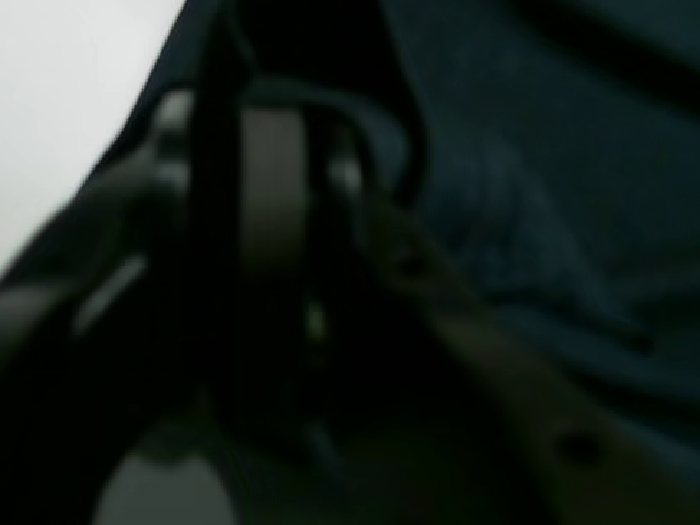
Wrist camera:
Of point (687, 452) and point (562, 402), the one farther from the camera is point (687, 452).
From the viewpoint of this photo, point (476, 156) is 21 centimeters away.
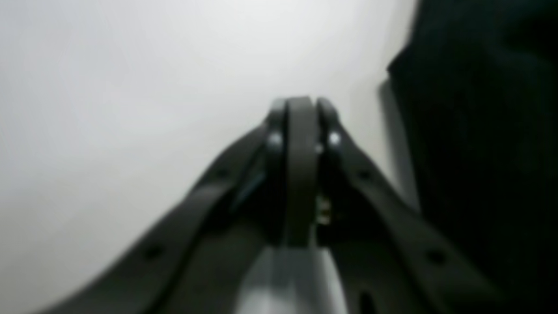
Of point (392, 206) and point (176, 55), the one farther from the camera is point (176, 55).
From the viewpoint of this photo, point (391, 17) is 12 centimeters away.
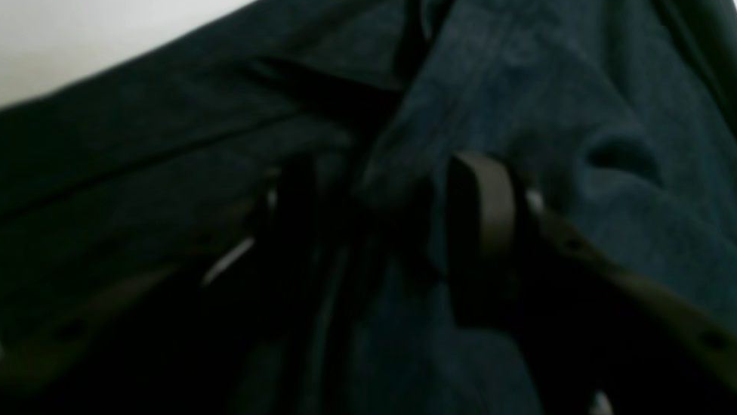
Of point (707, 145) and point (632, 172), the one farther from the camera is point (707, 145).
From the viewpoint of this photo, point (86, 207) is 10 centimeters away.
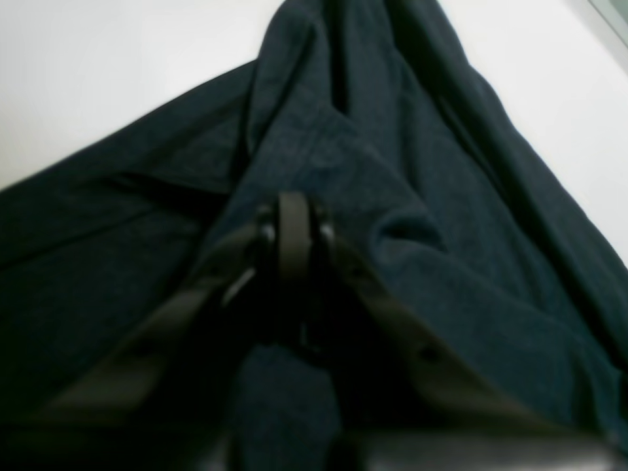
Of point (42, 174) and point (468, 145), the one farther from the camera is point (468, 145).
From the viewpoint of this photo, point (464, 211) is 22 centimeters away.
